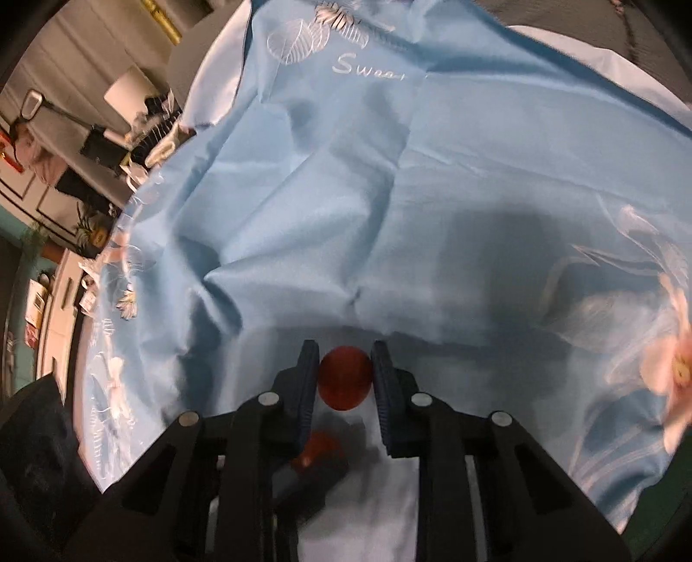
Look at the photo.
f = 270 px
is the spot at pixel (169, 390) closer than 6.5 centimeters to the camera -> No.
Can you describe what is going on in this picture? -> A black two-jaw gripper holds a small round red object over a light blue cloth printed with flowers and some white writing. The cloth is wrinkled, and another red patch shows below, between the gripper's jaws. In the background on the left is a cluttered room with light-coloured drawers or cabinets.
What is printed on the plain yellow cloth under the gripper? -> The cloth is light blue rather than plain yellow, and it is printed with flowers and some white writing.
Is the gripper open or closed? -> It is partly closed, with its jaws around a small round red object.
